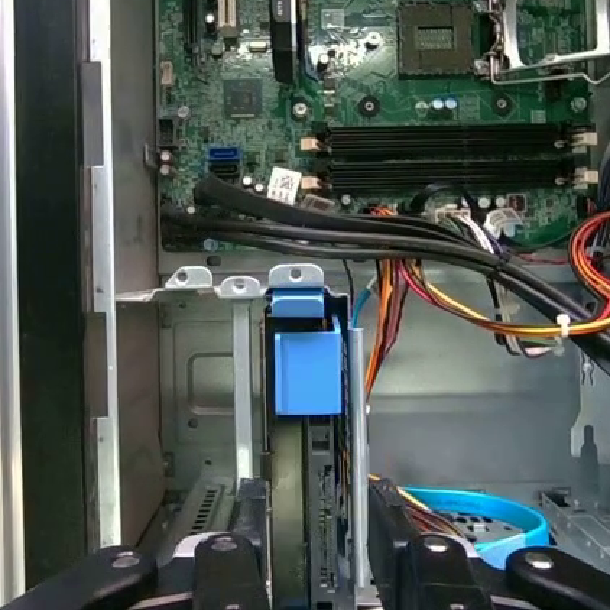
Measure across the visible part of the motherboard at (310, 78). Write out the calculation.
True size ≈ 24.3 cm
Edge pixels: (158, 77), (588, 80)
Size in pixels = √((588 - 158)² + (80 - 77)²) = 430 px
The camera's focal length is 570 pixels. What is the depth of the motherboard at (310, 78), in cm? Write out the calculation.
Distance from the camera = focal length · true size / size in pixels = 570 · 24.3 / 430 = 32.2 cm
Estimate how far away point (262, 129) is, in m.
0.325
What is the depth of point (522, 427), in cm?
33.9
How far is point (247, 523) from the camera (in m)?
0.122
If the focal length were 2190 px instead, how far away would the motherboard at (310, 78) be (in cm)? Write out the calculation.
Distance from the camera = focal length · true size / size in pixels = 2190 · 24.3 / 430 = 123.8 cm
